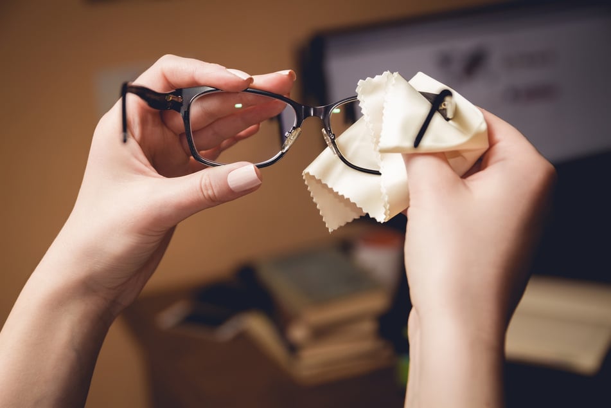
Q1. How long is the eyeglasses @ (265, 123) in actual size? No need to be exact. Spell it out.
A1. Fifteen centimetres

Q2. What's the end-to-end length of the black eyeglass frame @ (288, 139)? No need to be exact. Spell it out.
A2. Fourteen centimetres

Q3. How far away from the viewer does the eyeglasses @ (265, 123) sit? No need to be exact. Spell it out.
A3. Thirty-six centimetres

